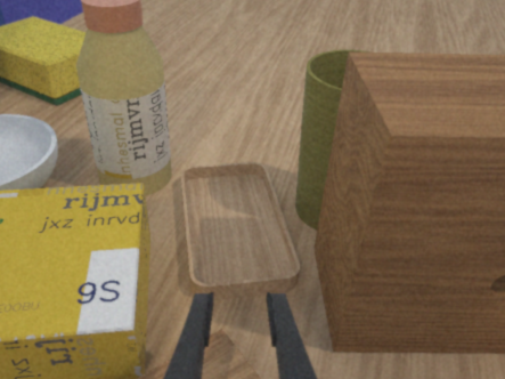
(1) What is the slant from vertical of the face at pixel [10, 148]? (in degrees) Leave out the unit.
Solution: 41
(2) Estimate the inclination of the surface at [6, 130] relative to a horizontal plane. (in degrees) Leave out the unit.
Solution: 73
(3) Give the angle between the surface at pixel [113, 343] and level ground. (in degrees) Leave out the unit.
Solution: 90
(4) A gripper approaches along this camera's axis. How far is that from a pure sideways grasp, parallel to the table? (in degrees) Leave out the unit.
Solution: 38
